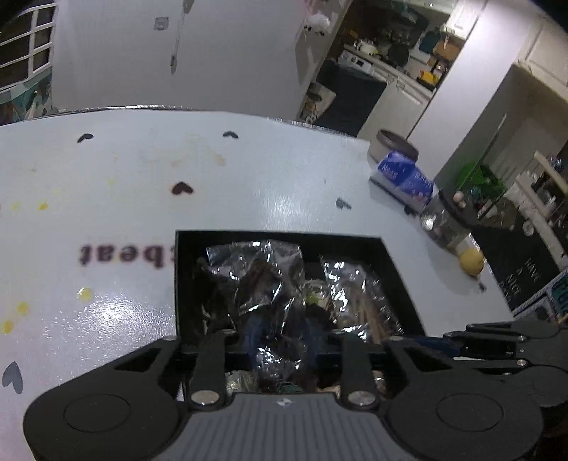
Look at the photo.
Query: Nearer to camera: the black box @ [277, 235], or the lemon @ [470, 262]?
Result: the black box
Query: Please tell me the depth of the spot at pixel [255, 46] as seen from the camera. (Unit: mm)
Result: 782 millimeters
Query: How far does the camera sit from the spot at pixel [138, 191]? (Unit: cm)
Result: 28.2 centimeters
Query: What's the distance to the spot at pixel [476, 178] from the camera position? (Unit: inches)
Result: 53.5 inches
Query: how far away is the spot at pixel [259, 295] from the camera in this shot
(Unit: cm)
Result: 17.4 centimeters
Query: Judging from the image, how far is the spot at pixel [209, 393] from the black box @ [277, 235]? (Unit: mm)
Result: 167 millimeters
